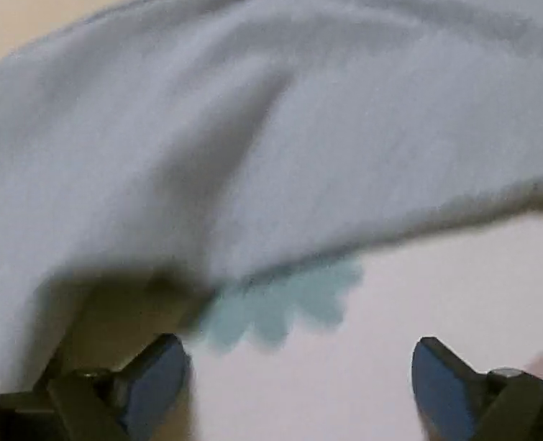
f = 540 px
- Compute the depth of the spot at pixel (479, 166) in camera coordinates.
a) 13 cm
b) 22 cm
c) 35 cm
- b
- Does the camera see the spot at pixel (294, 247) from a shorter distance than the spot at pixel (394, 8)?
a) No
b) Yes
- b
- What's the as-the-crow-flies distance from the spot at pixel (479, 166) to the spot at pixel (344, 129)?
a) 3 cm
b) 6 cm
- b
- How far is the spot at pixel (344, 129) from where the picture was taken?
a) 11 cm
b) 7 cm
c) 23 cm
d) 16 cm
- c
